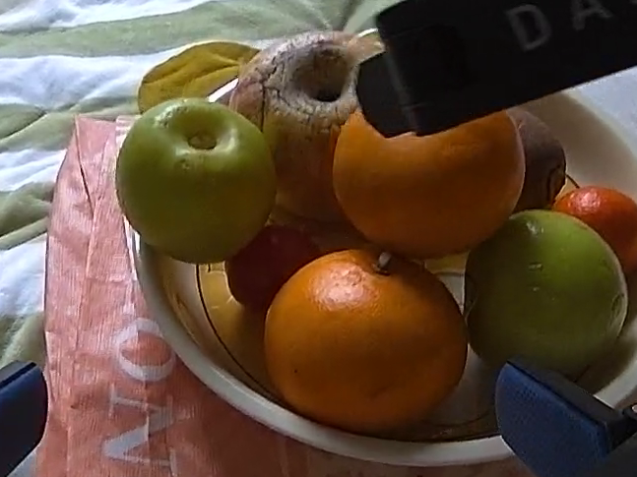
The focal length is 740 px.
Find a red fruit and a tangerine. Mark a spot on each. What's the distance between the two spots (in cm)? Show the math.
Red fruit: pixel (249, 266), depth ~ 24.9 cm
Tangerine: pixel (364, 336), depth ~ 19.6 cm
Difference across the image ~ 3.6 cm
Depth difference = 24.9 - 19.6 = 5.3 cm
Straight-line distance = sqrt(difference across the image**2 + depth difference**2) = sqrt(3.6**2 + 5.3**2) = 6.4 cm
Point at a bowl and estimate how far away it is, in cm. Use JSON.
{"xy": [178, 315], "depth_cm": 23.4}
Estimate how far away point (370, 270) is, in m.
0.21
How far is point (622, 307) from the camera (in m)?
0.21
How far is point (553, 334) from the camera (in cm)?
20.5
